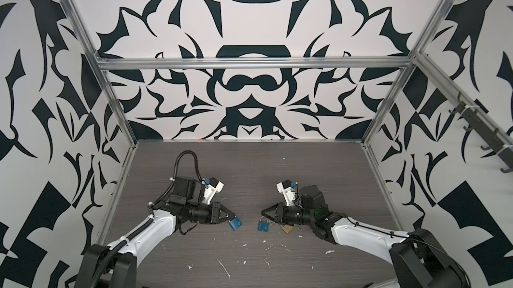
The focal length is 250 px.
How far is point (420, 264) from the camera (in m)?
0.452
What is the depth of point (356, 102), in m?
1.130
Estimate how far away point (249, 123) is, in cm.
121.1
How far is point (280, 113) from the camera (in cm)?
116.7
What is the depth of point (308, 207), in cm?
71.7
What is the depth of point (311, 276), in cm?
84.0
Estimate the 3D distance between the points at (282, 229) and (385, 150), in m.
0.620
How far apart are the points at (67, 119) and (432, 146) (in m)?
1.251
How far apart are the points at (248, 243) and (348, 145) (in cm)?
75.2
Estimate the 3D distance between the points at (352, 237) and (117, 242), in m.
0.523
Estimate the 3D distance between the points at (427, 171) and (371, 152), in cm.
39.0
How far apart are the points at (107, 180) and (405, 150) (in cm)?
124.8
